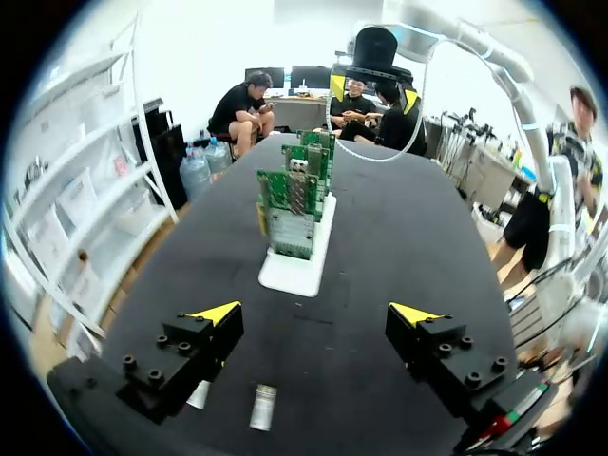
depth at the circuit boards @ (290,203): 20.1 cm.
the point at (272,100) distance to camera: 206.9 cm.
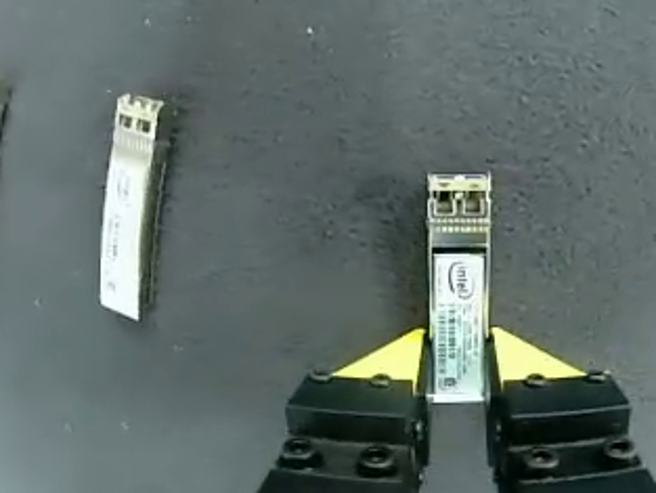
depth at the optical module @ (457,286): 10.1 cm.
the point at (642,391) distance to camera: 10.4 cm.
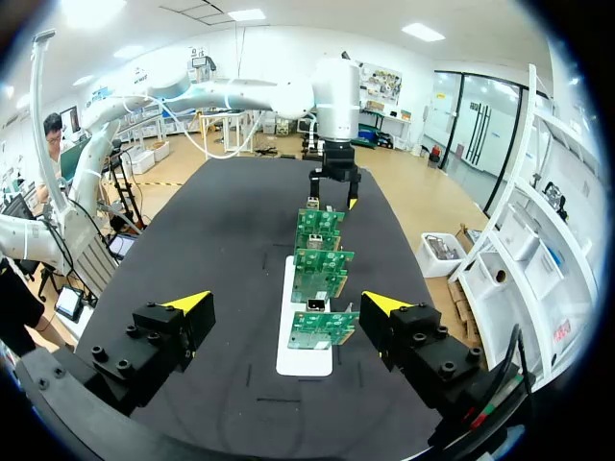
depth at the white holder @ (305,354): 24.9 cm.
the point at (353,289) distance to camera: 34.9 cm.
